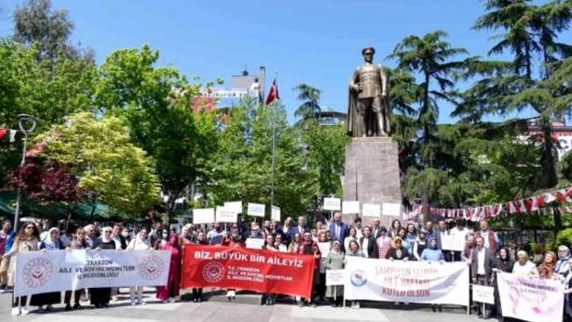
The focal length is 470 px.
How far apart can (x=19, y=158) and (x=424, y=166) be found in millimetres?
24538

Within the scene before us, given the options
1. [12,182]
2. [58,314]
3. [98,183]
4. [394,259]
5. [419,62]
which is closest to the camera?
[58,314]

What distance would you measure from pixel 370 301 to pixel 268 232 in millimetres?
3179

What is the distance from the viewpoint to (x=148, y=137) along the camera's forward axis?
108 feet

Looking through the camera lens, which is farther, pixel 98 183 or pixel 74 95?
pixel 74 95

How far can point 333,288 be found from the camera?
1034 centimetres

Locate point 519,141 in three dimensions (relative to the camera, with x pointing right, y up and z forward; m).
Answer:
(13.95, 1.18, 27.85)

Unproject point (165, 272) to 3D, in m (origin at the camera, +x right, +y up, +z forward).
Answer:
(-2.61, -2.43, 10.27)

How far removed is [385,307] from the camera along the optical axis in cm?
1037

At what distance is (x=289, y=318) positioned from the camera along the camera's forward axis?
28.6 feet

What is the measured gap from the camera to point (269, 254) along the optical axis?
10.4 metres

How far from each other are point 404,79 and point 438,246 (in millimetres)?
20444

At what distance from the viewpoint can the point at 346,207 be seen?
14.0m

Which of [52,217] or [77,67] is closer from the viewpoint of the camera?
[52,217]

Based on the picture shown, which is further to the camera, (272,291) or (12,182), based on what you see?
(12,182)

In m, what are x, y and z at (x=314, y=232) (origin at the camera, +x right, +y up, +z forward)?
(0.76, -1.92, 12.64)

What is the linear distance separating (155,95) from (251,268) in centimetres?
2430

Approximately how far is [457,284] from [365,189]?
5.42 metres

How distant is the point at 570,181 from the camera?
24222 millimetres

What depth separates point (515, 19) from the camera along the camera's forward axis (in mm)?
26173

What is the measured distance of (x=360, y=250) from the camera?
1088 centimetres

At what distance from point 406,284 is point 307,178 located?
24.3m

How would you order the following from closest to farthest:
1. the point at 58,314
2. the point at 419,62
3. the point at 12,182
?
the point at 58,314 < the point at 12,182 < the point at 419,62
